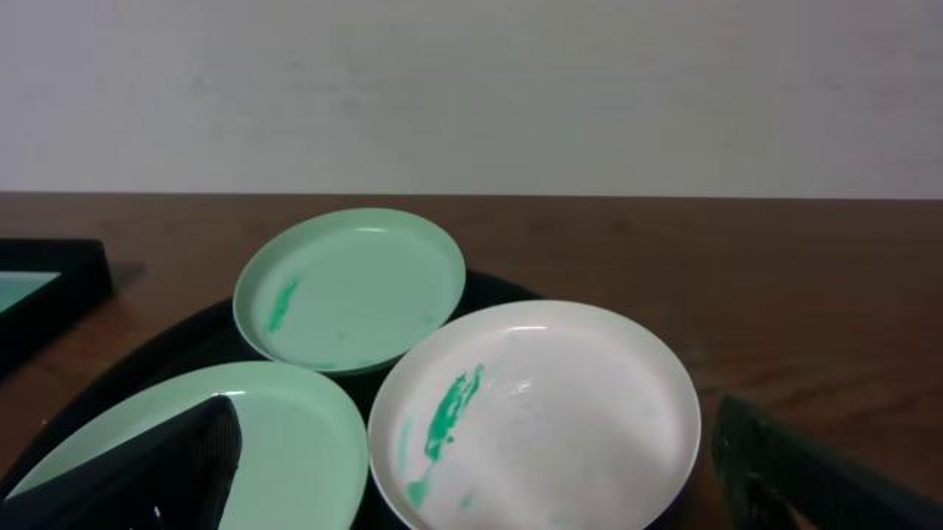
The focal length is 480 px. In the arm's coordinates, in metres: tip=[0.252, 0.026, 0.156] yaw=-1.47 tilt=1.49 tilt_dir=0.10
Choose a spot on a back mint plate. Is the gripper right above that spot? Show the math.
Back mint plate: at (351, 287)
Where the gripper would land: below the picture
Error right in the picture ≈ -0.109 m
Error up in the picture ≈ 0.276 m
Picture right, in the arm's axes = (cos(yaw), sin(yaw)) = (cos(-1.47), sin(-1.47)) = (0.101, -0.995)
Picture up, in the arm's axes = (-sin(yaw), cos(yaw)) = (0.995, 0.101)
Move = error right × picture right + error up × picture up = -0.109 × (0.101, -0.995) + 0.276 × (0.995, 0.101) = (0.264, 0.136) m
Target = tip + move = (0.252, 0.026) + (0.264, 0.136) = (0.516, 0.162) m
Length of the move = √(0.264² + 0.136²) = 0.297 m
Lined up (within 0.02 m)? 0.297 ≥ 0.02, so no
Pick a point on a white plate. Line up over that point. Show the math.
White plate: at (534, 415)
Where the gripper would land: below the picture
Error right in the picture ≈ 0.029 m
Error up in the picture ≈ 0.142 m
Picture right, in the arm's axes = (cos(yaw), sin(yaw)) = (cos(-1.47), sin(-1.47)) = (0.101, -0.995)
Picture up, in the arm's axes = (-sin(yaw), cos(yaw)) = (0.995, 0.101)
Move = error right × picture right + error up × picture up = 0.029 × (0.101, -0.995) + 0.142 × (0.995, 0.101) = (0.144, -0.015) m
Target = tip + move = (0.252, 0.026) + (0.144, -0.015) = (0.396, 0.011) m
Length of the move = √(0.144² + (-0.015)²) = 0.145 m
Lined up before the move (within 0.02 m)? 0.145 ≥ 0.02, so no
